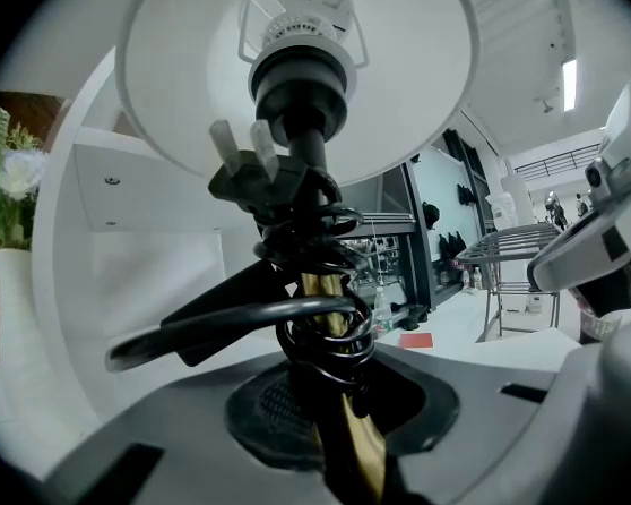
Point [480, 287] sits 47 inches from the camera.
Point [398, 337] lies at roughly 33 inches from the camera.
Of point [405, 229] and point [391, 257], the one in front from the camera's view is point [405, 229].
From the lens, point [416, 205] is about 43 inches away.
